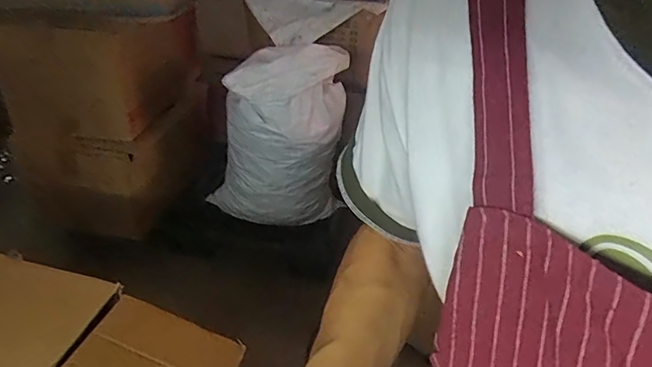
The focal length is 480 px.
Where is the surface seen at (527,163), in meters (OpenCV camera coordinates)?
(0.085, -0.008, 0.202)

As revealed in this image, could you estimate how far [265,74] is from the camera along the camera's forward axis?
49.20 inches

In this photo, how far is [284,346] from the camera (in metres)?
1.615

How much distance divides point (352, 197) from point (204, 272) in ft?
4.549

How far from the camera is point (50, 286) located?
965mm

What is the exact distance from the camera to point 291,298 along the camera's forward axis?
1.701 meters

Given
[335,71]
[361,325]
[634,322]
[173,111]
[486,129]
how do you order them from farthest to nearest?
1. [173,111]
2. [335,71]
3. [361,325]
4. [486,129]
5. [634,322]

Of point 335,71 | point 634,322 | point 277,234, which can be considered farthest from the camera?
point 277,234

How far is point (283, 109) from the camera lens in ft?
4.336

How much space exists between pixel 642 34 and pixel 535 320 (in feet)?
0.389

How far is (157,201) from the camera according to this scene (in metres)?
1.583

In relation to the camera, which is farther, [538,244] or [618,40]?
[538,244]

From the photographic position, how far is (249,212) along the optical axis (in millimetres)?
1670

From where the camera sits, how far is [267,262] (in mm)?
1724

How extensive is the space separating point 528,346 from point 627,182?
0.268ft

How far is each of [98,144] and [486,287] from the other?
4.397ft

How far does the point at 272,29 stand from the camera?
153.6cm

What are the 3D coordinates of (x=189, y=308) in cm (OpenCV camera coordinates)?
(-44.1, 40.4, 155.3)

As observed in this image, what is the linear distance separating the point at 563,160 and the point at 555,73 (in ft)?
0.114

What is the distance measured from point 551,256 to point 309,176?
4.229 feet

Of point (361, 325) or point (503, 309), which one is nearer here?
point (503, 309)

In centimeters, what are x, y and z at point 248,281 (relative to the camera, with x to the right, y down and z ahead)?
(-27.2, 34.6, 169.1)

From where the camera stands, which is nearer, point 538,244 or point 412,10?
point 538,244
